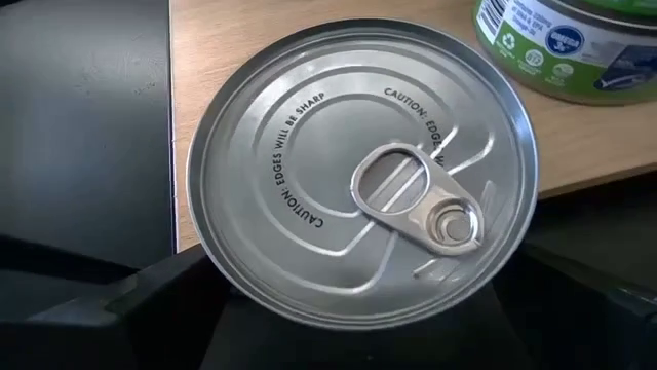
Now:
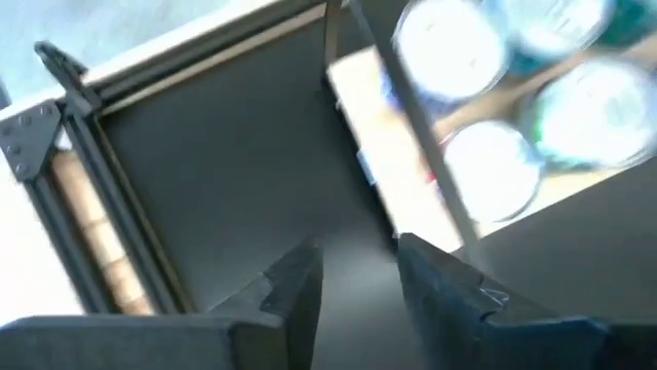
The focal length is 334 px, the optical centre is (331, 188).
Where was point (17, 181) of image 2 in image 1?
out of view
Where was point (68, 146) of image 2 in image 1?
out of view
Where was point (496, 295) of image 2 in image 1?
on the gripper
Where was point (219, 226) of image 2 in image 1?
[9, 134]
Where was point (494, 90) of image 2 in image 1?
out of view
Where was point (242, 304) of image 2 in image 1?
on the gripper
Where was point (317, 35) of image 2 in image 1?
out of view
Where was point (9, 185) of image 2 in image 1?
out of view
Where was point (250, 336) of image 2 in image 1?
on the gripper
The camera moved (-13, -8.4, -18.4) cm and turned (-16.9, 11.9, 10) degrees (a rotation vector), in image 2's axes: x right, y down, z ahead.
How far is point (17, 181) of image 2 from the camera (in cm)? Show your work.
Same point in image 1: out of view, so can't triangulate
Depth by eye ≈ 30.6 cm
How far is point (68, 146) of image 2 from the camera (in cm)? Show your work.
Same point in image 1: out of view, so can't triangulate
Depth by eye ≈ 31.4 cm
